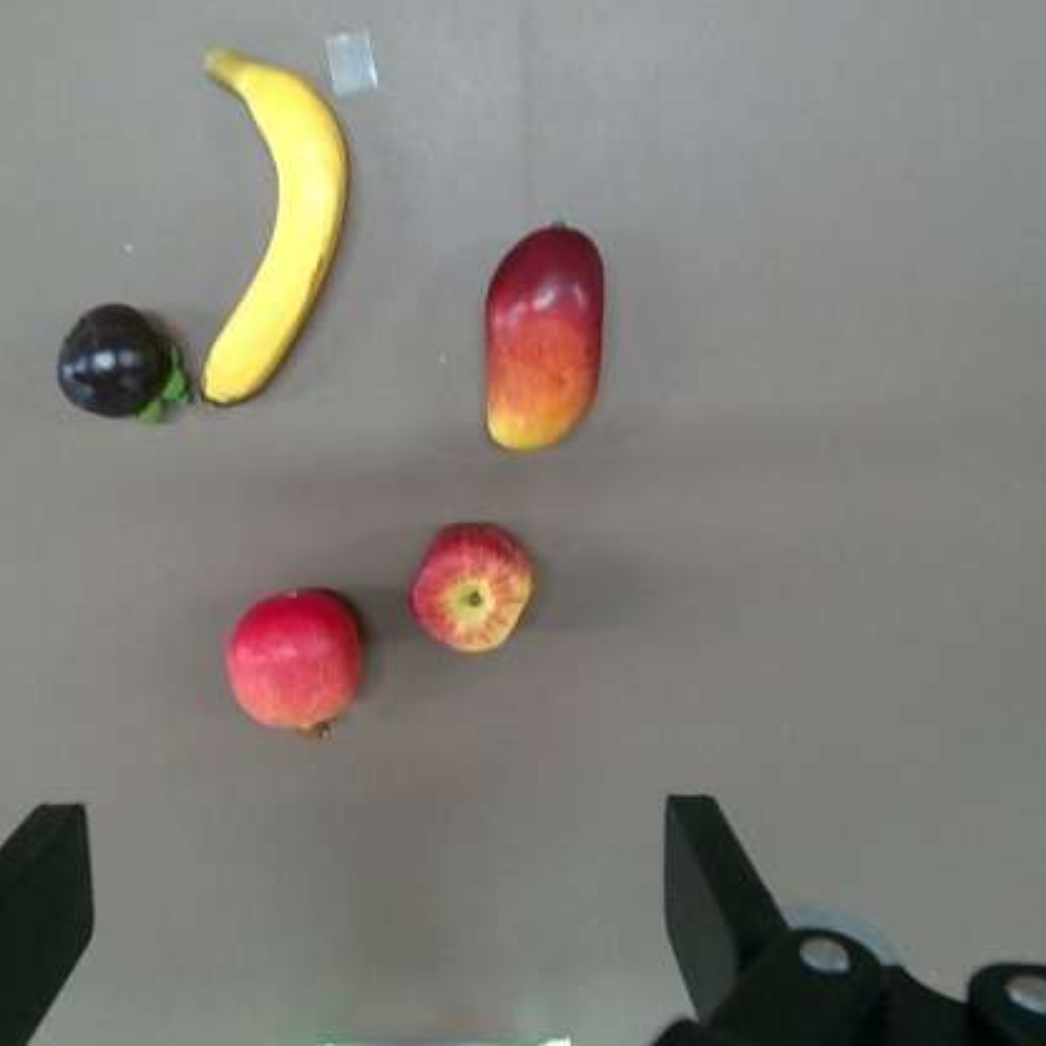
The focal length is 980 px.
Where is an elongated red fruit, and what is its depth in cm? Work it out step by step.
Pixel: (546, 292)
Endpoints: (544, 230), (544, 446)
Size in pixels = 446 - 230 = 216 px
Real size ≈ 11.5 cm
Distance = focal length × real size / size in pixels = 980 × 11.5 / 216 = 52.2 cm
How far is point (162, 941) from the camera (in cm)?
65.7
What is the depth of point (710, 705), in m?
0.603
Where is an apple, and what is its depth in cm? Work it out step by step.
Pixel: (473, 582)
Endpoints: (444, 641), (501, 528)
Size in pixels = √((501 - 444)² + (641 - 528)²) = 127 px
Real size ≈ 7.1 cm
Distance = focal length × real size / size in pixels = 980 × 7.1 / 127 = 54.8 cm
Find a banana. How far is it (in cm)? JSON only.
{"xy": [295, 121], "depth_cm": 51.1}
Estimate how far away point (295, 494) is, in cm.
58.5
